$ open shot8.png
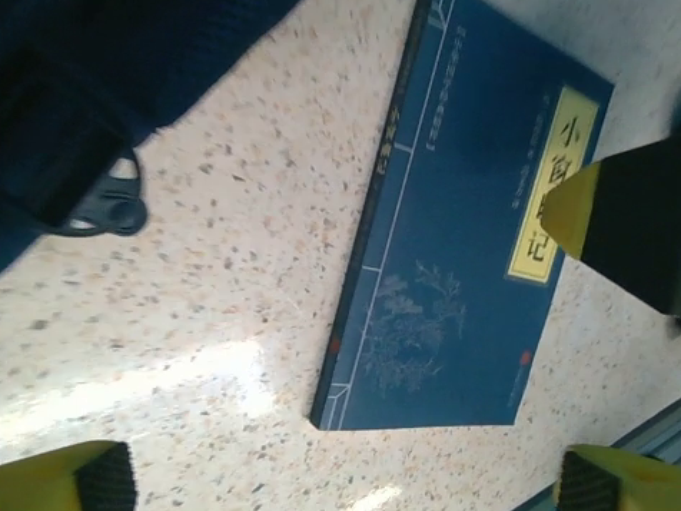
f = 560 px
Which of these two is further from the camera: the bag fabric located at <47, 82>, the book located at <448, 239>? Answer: the book
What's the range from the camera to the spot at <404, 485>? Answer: roughly 274 millimeters
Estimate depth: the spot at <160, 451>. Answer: roughly 197 millimeters
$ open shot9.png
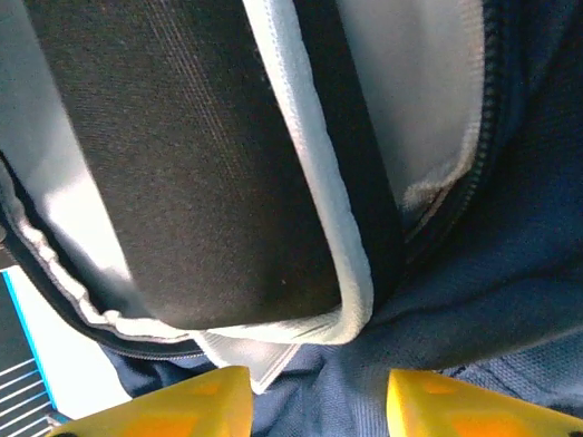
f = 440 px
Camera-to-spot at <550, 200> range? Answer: roughly 77 millimeters
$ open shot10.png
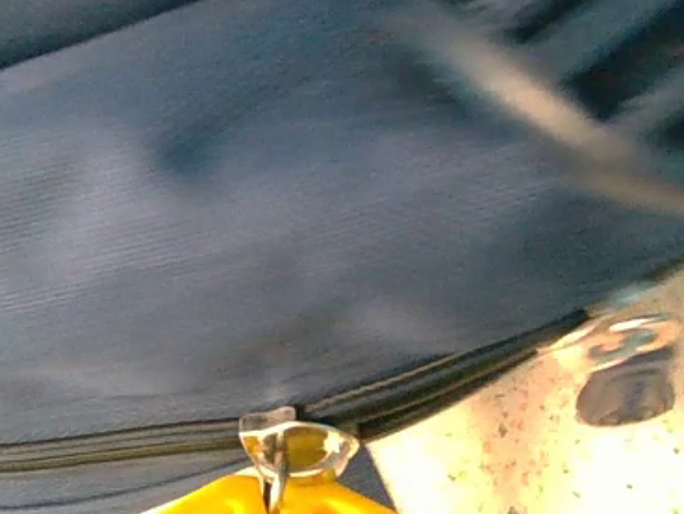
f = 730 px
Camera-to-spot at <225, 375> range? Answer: roughly 87 millimeters
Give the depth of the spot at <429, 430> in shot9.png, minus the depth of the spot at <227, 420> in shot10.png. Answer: -29 millimeters
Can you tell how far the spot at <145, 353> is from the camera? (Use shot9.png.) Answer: roughly 177 millimeters
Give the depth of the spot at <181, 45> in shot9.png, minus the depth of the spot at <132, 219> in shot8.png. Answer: -89 millimeters
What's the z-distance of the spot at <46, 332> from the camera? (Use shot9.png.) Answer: roughly 566 millimeters
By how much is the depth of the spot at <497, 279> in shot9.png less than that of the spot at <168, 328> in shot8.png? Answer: 105 millimeters
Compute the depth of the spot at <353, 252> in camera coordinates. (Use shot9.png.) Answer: roughly 81 millimeters
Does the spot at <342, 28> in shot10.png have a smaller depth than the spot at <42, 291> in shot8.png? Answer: yes
